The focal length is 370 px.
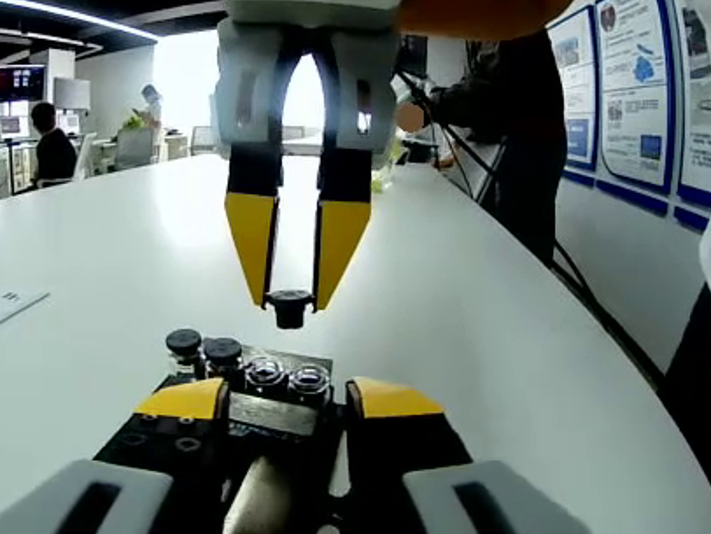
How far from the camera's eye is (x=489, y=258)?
505 millimetres

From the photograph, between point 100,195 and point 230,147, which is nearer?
point 230,147

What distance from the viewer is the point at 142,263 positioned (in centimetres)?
39.3

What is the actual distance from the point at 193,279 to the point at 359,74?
0.998ft

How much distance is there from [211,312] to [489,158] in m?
0.889

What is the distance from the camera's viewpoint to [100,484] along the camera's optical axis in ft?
0.145

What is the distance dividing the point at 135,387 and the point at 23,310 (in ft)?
0.581

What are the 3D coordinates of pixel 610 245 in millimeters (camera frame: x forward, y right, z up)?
(1849, 1554, 59)

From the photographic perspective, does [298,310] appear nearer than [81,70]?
Yes

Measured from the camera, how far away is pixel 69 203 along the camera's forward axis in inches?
24.40

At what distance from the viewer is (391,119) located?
15.3 cm

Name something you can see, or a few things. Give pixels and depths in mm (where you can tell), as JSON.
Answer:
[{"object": "glass vials", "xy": [270, 373]}, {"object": "dark rubber stopper", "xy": [288, 307], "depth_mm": 152}]

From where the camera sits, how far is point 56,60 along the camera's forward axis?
3.841 meters

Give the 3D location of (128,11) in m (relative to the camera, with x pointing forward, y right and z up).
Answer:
(3.534, -3.120, 3.556)

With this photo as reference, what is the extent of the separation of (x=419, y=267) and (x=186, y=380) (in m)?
0.343

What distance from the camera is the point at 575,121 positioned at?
7.115ft

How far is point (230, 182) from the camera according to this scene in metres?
0.142

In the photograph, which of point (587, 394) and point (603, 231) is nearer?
point (587, 394)
